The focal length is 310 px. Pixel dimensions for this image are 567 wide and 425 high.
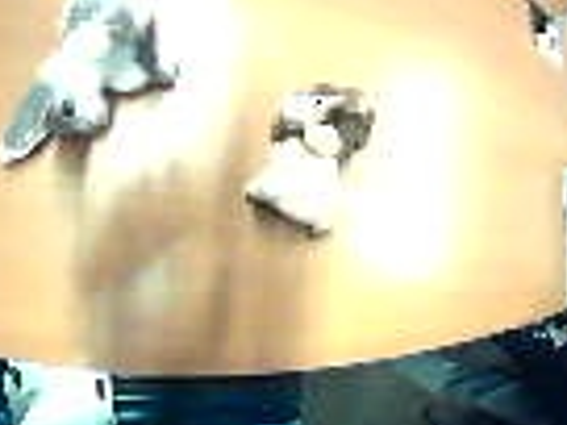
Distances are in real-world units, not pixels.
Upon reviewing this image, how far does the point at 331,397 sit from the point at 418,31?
4.186ft

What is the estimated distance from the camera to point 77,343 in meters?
0.274

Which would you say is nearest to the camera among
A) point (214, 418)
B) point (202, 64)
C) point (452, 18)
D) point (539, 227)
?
point (202, 64)

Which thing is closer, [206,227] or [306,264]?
[206,227]

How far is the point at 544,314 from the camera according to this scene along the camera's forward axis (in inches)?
19.47

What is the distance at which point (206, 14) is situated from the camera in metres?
0.314

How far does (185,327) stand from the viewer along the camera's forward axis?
0.308 meters

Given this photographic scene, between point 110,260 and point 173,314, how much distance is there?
8.2 cm

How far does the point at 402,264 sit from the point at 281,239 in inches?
6.63

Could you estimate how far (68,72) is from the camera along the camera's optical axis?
21.7cm

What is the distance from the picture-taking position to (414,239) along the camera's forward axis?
0.392 metres

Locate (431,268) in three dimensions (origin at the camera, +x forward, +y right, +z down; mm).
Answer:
(400, 205, 79)

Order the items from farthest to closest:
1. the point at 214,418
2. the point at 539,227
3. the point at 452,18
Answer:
the point at 539,227 > the point at 452,18 > the point at 214,418

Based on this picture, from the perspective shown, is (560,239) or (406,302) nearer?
(406,302)

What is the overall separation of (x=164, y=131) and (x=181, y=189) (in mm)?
61

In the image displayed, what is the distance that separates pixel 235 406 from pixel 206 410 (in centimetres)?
3.7

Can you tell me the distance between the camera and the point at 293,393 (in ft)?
1.245

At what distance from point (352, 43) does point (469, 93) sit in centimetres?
22.3

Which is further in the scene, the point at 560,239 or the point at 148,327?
the point at 560,239

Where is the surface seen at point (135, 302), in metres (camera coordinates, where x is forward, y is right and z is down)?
(0.294, -0.150, 0.088)

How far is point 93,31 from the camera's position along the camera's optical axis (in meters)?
0.211

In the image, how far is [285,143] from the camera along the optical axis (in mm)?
290

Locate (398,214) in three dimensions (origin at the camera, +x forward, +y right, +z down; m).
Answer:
(0.384, 0.147, 0.002)
